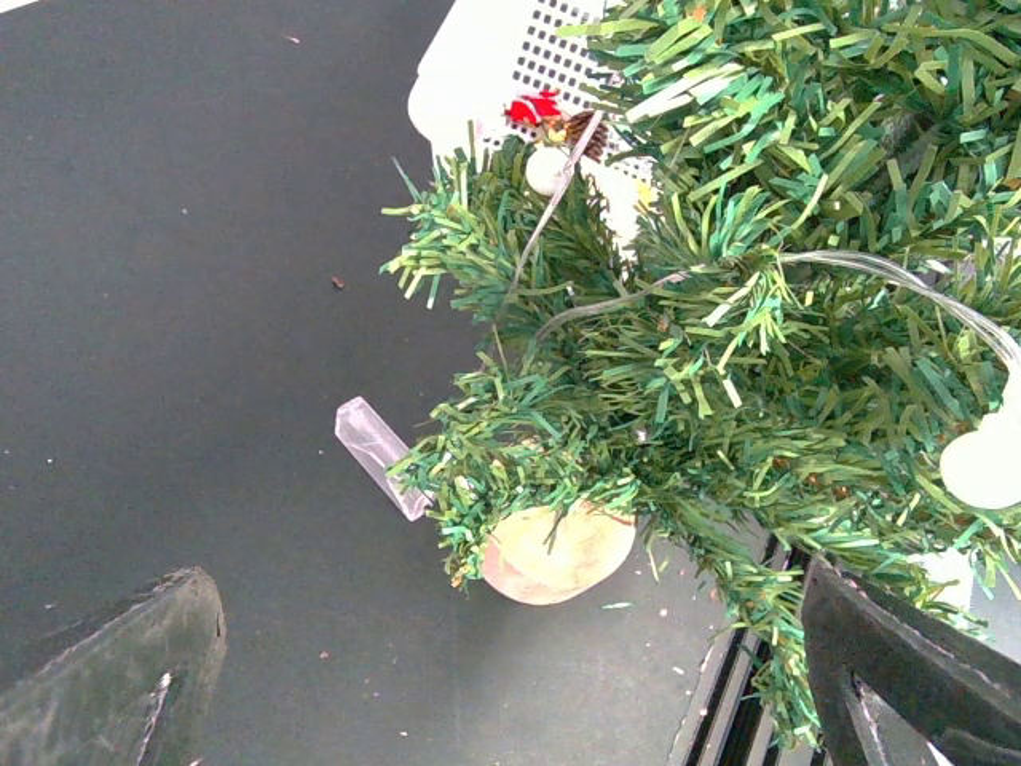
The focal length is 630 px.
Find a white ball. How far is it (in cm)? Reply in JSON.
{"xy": [544, 171], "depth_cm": 20.7}
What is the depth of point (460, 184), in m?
0.194
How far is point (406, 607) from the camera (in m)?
0.358
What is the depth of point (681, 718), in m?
0.372
